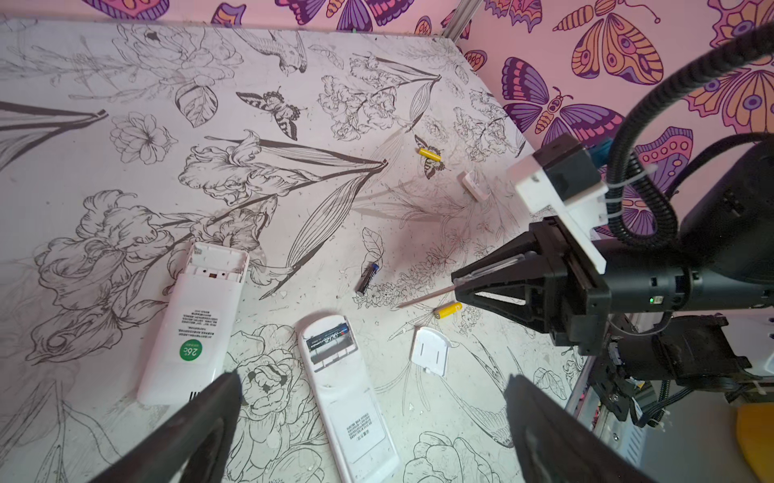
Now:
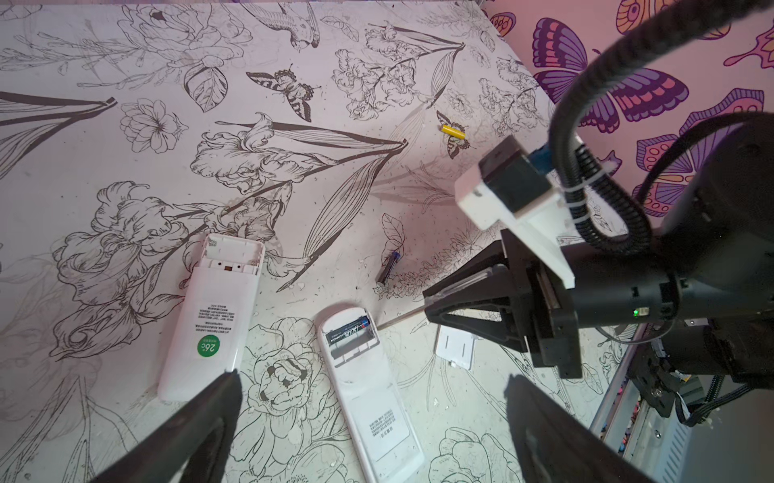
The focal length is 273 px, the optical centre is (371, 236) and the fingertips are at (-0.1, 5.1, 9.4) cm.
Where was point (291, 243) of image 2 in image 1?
[275, 253]
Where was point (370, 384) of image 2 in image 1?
[348, 388]
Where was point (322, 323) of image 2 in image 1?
[303, 330]
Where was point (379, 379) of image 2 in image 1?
[357, 383]
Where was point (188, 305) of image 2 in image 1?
[172, 310]
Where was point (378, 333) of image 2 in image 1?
[357, 339]
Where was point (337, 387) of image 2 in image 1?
[316, 391]
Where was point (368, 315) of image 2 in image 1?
[348, 322]
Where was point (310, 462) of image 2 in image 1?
[288, 466]
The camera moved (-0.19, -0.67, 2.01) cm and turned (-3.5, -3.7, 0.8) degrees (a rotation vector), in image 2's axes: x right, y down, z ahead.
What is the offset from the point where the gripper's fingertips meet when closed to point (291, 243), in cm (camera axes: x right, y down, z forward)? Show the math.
Same point in image 1: (275, 253)
Lens distortion: small
Without the rotation = (275, 253) rotated by (3.5, 3.7, -0.8) degrees = (295, 237)
Disparity in y = 237 - 243 = -6 px, too small to triangulate
Depth ~ 29.0 cm
Right of the camera = (x - centre x) * depth / focal length = (291 - 371) * 29.0 / 273 = -8.5 cm
Down from the camera = (y - centre y) * depth / focal length = (243 - 236) * 29.0 / 273 = 0.7 cm
From the fingertips = (right, down, depth) - fingertips = (-8.5, 0.7, 29.0) - (-0.1, 5.1, 9.4) = (-8.4, -4.4, 19.6) cm
Between the fingers? no
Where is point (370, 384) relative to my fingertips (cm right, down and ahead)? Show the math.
Same point in image 1: (348, 388)
Lens distortion: small
Without the rotation = (348, 388) rotated by (3.5, 3.7, -0.8) degrees = (368, 367)
Disparity in y = 367 - 384 = -17 px
Pixels from centre = 367 - 236 = 131 px
Depth = (focal length * move down - pixels from centre * move ahead) / disparity = (273 * (-0.67) - 131 * 2.01) / (-17) = (-182.91 - 263.31) / (-17) = -446.22 / (-17) = 26.2 cm
Right of the camera ~ -0.1 cm
Down from the camera ~ 13.4 cm
From the fingertips = (right, down, depth) - fingertips = (-0.1, 13.4, 26.2) - (-0.1, 5.1, 9.4) = (0.0, 8.3, 16.8) cm
Between the fingers? no
